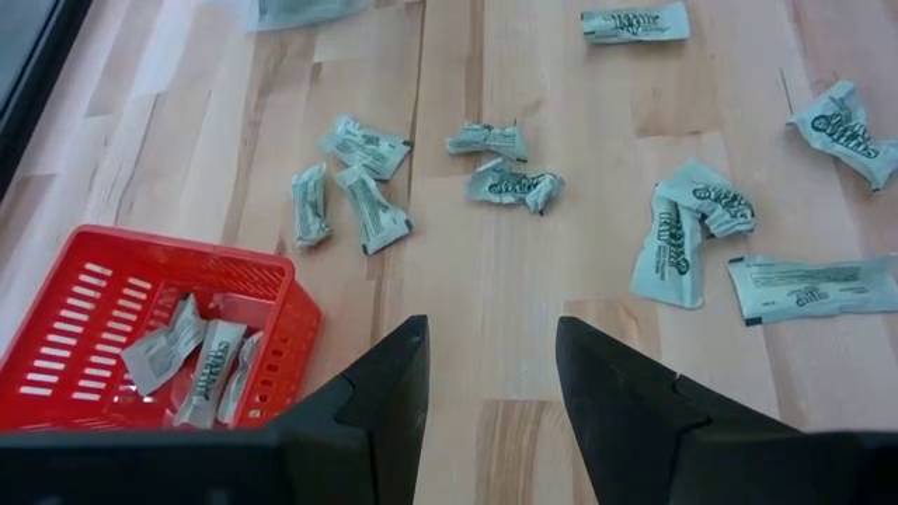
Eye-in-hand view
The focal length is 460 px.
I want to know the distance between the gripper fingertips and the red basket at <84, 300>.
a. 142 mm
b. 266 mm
b
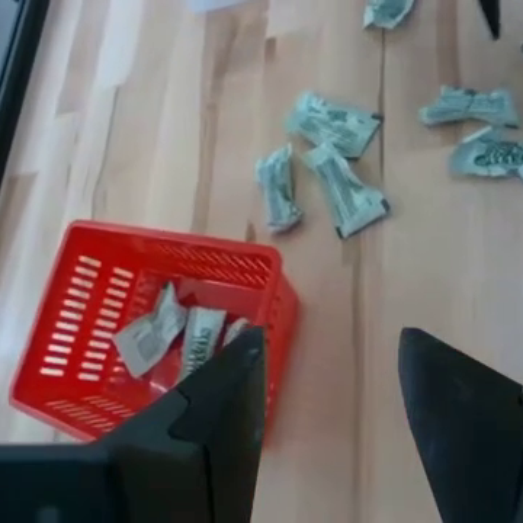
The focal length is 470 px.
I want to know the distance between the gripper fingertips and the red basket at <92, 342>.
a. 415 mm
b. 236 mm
b
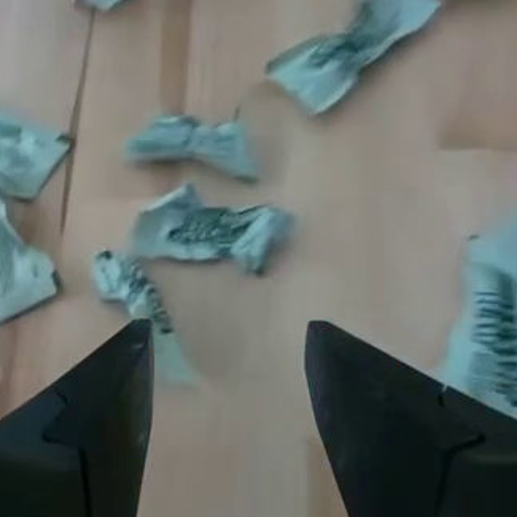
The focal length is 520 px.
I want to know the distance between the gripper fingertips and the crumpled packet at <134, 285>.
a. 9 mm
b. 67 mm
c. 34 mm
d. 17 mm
b
